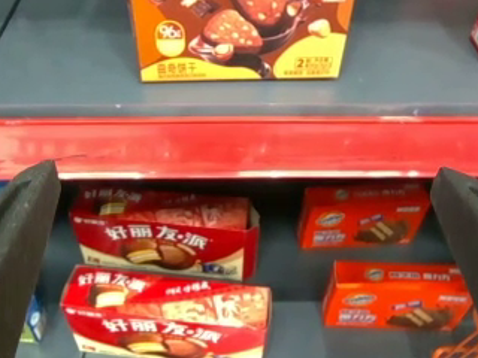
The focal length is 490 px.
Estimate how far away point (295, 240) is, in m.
0.710
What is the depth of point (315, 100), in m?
0.304
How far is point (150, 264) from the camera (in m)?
0.651
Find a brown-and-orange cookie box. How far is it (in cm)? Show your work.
Location: (191, 321)
Endpoints: (62, 305), (267, 331)
Apparent size = √((267 − 62)² + (331 − 305)²) = 207 px
Actual size ≈ 21.9 cm
Depth = focal length × actual size ÷ apparent size = 490 × 21.9 ÷ 207 = 51.8 cm
